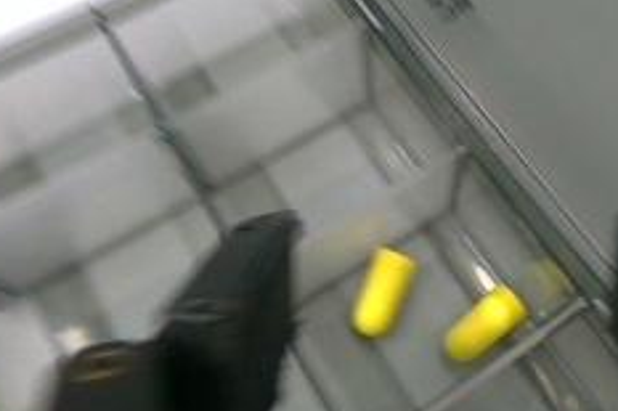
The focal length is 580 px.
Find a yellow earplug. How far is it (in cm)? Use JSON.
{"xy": [391, 269], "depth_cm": 16.5}
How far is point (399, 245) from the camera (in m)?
0.180
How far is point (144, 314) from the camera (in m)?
0.173
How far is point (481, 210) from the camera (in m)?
0.183
